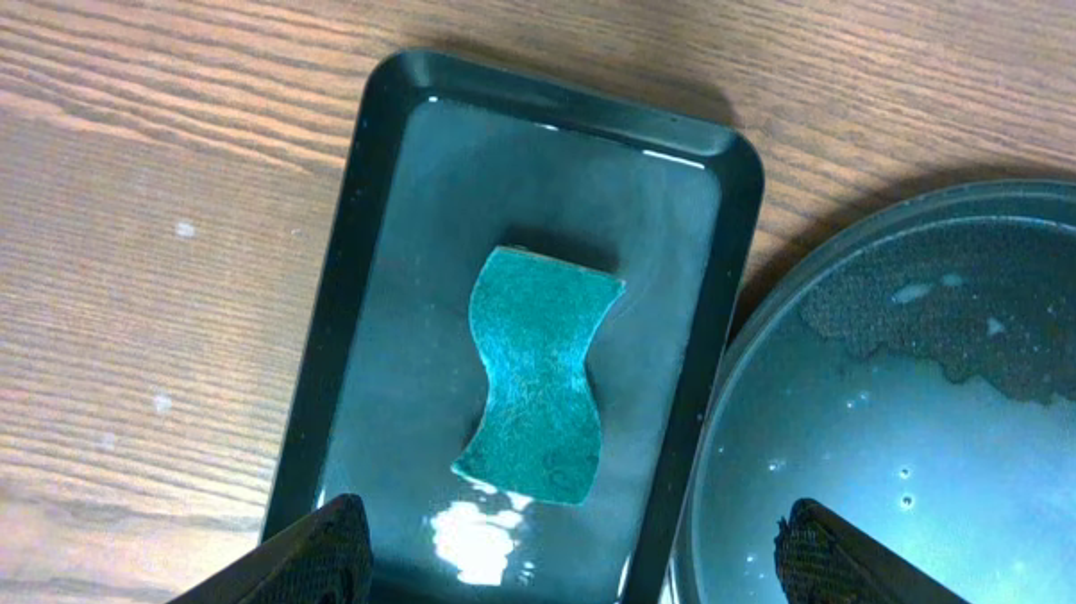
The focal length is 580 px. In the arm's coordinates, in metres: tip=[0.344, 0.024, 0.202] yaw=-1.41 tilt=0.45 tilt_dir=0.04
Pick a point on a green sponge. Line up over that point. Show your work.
Green sponge: pixel (542, 301)
Where the gripper would land: (550, 390)
Offset right in the image ≈ -0.005 m
Offset up in the image ≈ 0.042 m
Image right, in the arm's axes = (cos(yaw), sin(yaw)) = (cos(-1.41), sin(-1.41)) = (0.160, -0.987)
Image up, in the arm's axes = (-sin(yaw), cos(yaw)) = (0.987, 0.160)
Move = offset right × image right + offset up × image up = -0.005 × (0.160, -0.987) + 0.042 × (0.987, 0.160) = (0.041, 0.012) m
New position = tip + move = (0.344, 0.024) + (0.041, 0.012) = (0.385, 0.036) m
Length of the move = √(0.041² + 0.012²) = 0.043 m
Already lined up (within 0.02 m)? 0.043 ≥ 0.02, so no
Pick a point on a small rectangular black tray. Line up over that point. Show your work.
Small rectangular black tray: pixel (503, 158)
Where the gripper would land: (550, 390)
Offset right in the image ≈ -0.026 m
Offset up in the image ≈ 0.117 m
Image right, in the arm's axes = (cos(yaw), sin(yaw)) = (cos(-1.41), sin(-1.41)) = (0.160, -0.987)
Image up, in the arm's axes = (-sin(yaw), cos(yaw)) = (0.987, 0.160)
Move = offset right × image right + offset up × image up = -0.026 × (0.160, -0.987) + 0.117 × (0.987, 0.160) = (0.111, 0.044) m
New position = tip + move = (0.344, 0.024) + (0.111, 0.044) = (0.455, 0.068) m
Length of the move = √(0.111² + 0.044²) = 0.119 m
Already lined up (within 0.02 m)? 0.119 ≥ 0.02, so no
